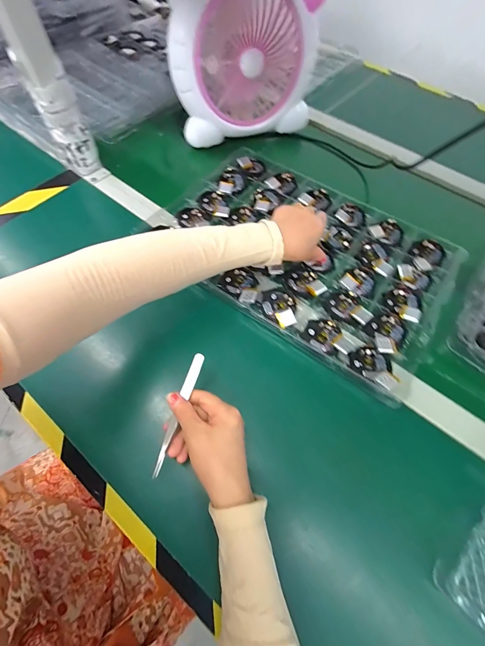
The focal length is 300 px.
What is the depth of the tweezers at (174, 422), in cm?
31.3
